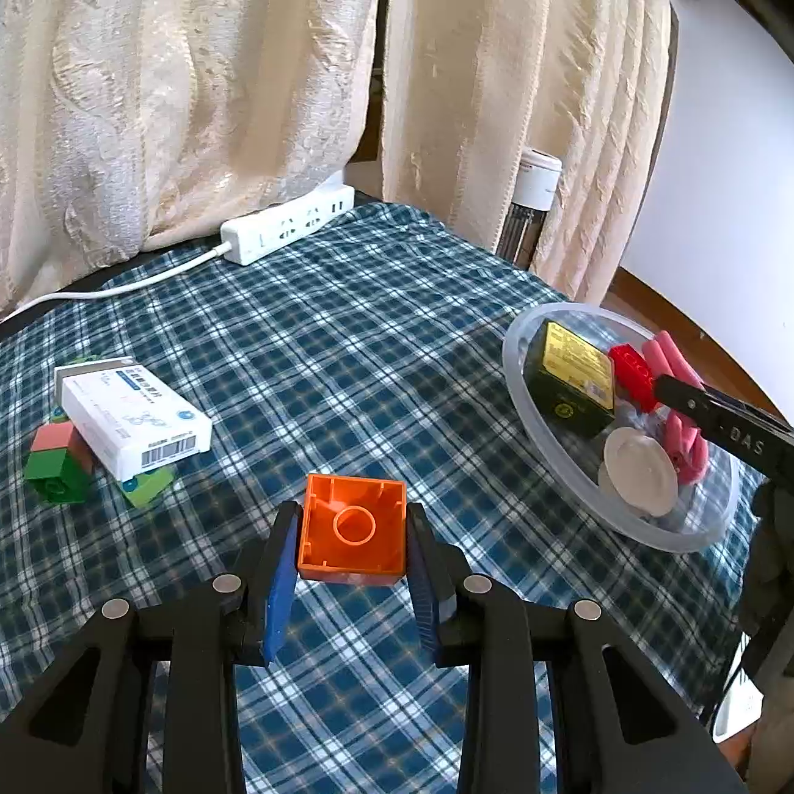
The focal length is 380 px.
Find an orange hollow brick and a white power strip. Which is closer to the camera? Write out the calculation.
Orange hollow brick: at (353, 530), depth ≈ 11.3 cm
White power strip: at (286, 229), depth ≈ 36.7 cm
Depths: 11.3 < 36.7
Answer: orange hollow brick
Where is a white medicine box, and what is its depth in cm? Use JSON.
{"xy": [134, 416], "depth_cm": 17.9}
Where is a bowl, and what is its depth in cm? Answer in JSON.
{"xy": [524, 397], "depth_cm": 20.1}
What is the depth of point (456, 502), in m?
0.20
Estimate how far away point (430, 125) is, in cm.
42.9
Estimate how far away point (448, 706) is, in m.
0.13
